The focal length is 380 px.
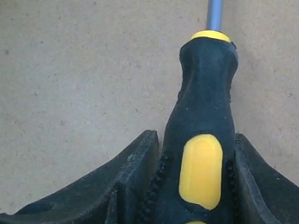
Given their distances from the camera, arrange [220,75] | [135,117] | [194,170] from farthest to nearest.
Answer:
[135,117] > [220,75] > [194,170]

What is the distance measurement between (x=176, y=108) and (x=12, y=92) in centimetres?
7.8

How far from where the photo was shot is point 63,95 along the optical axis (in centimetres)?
16.4

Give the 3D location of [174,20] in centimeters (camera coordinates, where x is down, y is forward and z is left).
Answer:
(-4.2, 17.0, -1.2)

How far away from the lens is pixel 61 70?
0.166m

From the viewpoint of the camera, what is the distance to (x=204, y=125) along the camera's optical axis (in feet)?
0.365

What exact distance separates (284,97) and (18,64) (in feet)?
0.380

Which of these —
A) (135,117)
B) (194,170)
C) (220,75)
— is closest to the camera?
(194,170)

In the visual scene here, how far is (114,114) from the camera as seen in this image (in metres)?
0.163

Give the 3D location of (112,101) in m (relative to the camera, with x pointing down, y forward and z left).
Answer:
(-0.005, 0.164, 0.015)

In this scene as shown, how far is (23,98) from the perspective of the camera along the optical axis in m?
0.164

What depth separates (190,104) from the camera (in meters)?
0.117

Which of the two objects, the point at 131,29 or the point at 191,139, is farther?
the point at 131,29

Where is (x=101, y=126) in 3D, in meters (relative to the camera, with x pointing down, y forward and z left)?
(0.006, 0.162, 0.019)

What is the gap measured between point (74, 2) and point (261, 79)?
0.090m

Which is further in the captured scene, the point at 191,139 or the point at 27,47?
the point at 27,47

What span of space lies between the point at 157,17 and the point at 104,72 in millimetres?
34

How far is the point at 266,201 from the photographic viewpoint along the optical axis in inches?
3.06

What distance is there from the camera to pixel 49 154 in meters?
0.160

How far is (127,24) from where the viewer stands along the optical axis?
0.169 meters

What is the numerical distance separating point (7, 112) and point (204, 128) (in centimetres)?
9.0

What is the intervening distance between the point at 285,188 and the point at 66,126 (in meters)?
0.102
